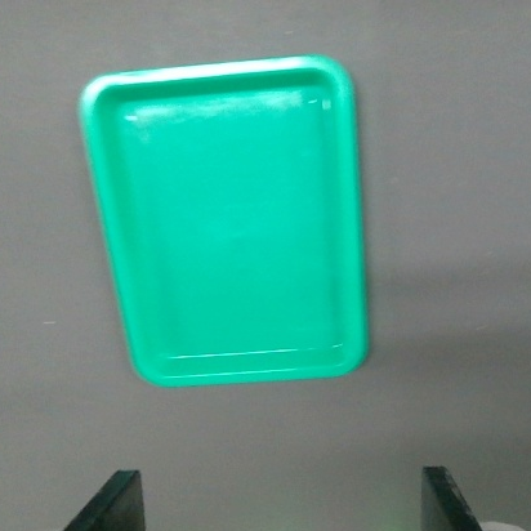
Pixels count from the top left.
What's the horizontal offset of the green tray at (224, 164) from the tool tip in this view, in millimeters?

left 86

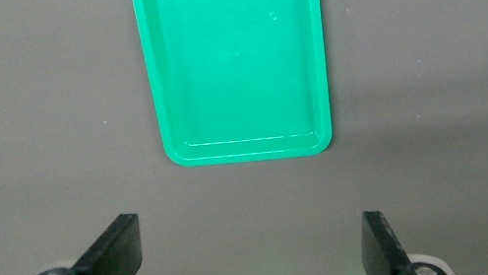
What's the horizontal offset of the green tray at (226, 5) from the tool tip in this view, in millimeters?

left 64

